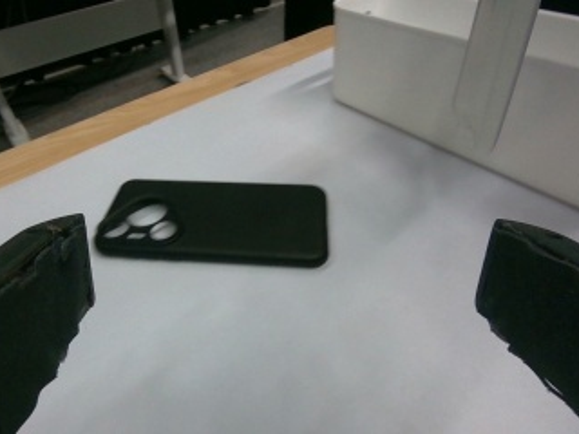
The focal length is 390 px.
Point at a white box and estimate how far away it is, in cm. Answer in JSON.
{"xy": [552, 136], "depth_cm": 26.7}
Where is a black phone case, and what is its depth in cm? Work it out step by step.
Pixel: (218, 223)
Edge pixels: (104, 217), (327, 227)
Size in the image = sqrt((327 - 104)**2 + (227 - 217)**2) = 223 px
Real size ~ 16.0 cm
Depth = focal length * real size / size in the image = 390 * 16.0 / 223 = 28.0 cm
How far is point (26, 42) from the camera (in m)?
1.421
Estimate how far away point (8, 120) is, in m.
1.488
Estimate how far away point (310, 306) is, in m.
0.239
